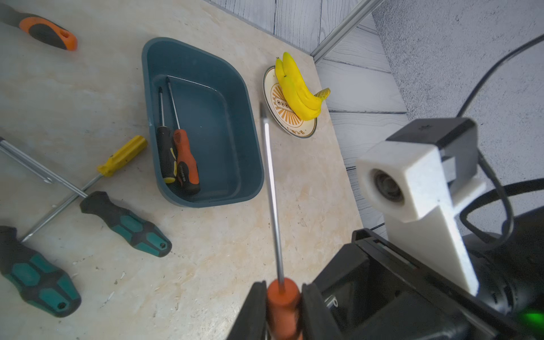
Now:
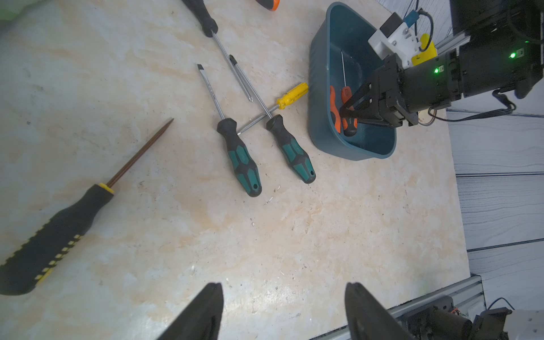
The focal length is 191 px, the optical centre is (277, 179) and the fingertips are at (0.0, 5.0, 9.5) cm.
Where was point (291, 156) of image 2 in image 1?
[127, 237]
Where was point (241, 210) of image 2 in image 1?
[55, 335]
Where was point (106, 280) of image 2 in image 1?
out of view
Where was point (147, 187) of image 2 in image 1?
out of view
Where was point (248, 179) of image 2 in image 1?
[44, 303]
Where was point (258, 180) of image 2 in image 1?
[68, 293]
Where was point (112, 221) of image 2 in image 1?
out of view
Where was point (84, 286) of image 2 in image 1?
out of view
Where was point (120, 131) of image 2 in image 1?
out of view
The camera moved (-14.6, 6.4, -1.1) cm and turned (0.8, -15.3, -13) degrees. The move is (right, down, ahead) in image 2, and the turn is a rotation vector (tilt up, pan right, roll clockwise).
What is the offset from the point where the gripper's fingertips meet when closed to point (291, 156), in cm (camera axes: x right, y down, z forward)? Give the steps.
Match in image 1: (127, 237)
Lens distortion: small
Corrected for the turn = (127, 237) rotated by (-0.8, 15.3, 13) degrees = (188, 206)
Parallax in x = 188 - 291 = -103 px
Pixels from centre = 188 - 277 = -89 px
Depth = (focal length · move right - pixels from centre · move ahead) / parallax = (191 · (-14.6) - (-89) · (-1.1)) / (-103) = (-2788.6 - 97.9) / (-103) = -2886.5 / (-103) = 28.0 cm
Right of the camera ≈ 2.1 cm
Down from the camera ≈ -3.1 cm
Offset = (right, down, depth) - fingertips = (2.1, -3.1, 28.0) - (0.0, 5.0, 9.5) = (2.1, -8.1, 18.5) cm
Between the fingers? no
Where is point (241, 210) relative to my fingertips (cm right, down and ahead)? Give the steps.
Match in image 1: (55, 335)
Lens distortion: small
Corrected for the turn = (55, 335) rotated by (-0.8, 15.3, 13) degrees = (126, 266)
Parallax in x = 126 - 241 = -115 px
Pixels from centre = 126 - 277 = -151 px
Depth = (focal length · move right - pixels from centre · move ahead) / parallax = (191 · (-14.6) - (-151) · (-1.1)) / (-115) = (-2788.6 - 166.1) / (-115) = -2954.7 / (-115) = 25.7 cm
Right of the camera ≈ -4.9 cm
Down from the camera ≈ 3.9 cm
Offset = (right, down, depth) - fingertips = (-4.9, 3.9, 25.7) - (0.0, 5.0, 9.5) = (-4.9, -1.1, 16.2) cm
Between the fingers? no
